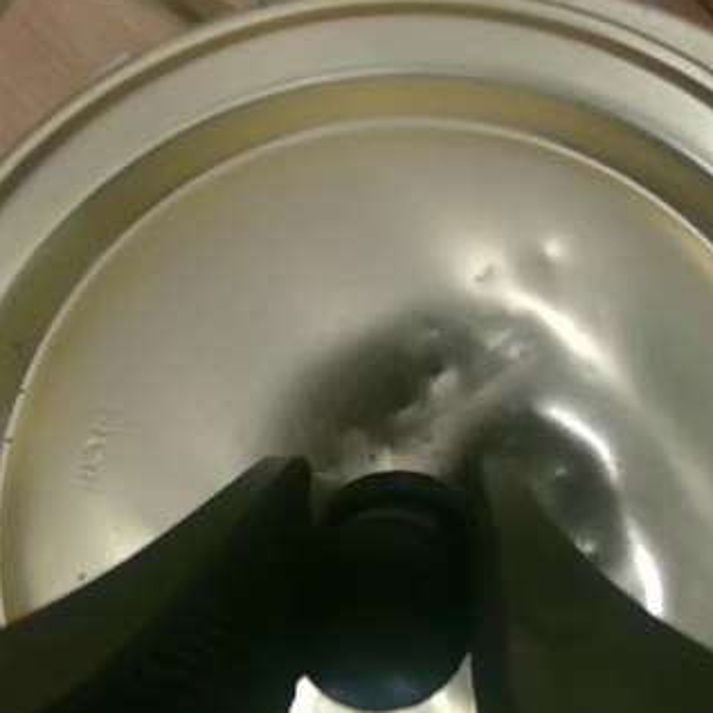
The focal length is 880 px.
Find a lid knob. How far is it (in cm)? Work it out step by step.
Position in the image: (392, 603)
Edge pixels: (385, 473), (385, 711)
Apparent size = 711 - 473 = 238 px
Physical size ~ 3.0 cm
Depth = focal length * physical size / apparent size = 880 * 3.0 / 238 = 11.1 cm
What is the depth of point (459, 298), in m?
0.137
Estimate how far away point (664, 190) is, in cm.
13.5
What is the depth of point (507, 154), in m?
0.136
